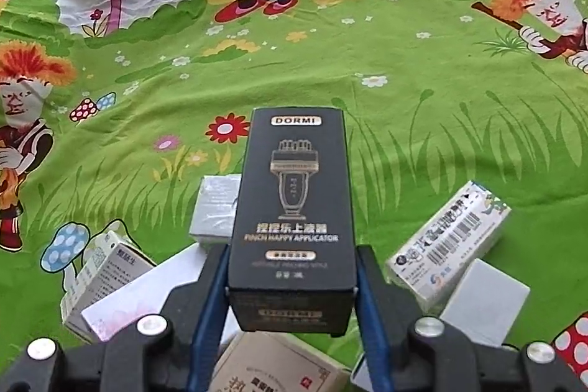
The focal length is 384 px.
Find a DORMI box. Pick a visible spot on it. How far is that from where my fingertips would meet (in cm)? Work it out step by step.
Where the fingertips would meet: at (296, 258), depth ≈ 12.9 cm
DORMI box: at (294, 215), depth ≈ 11.9 cm
Ahead = object depth - fingertip depth = 11.9 - 12.9 = -1.0 cm
Right of the fingertips ≈ -0.1 cm
Down from the fingertips ≈ -1.7 cm
Total distance = sqrt(ahead^2 + right^2 + down^2) = sqrt((-1.0)^2 + (-0.1)^2 + (-1.7)^2) = 2.0 cm
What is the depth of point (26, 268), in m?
0.267
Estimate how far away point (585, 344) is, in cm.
15.2
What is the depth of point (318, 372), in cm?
14.7
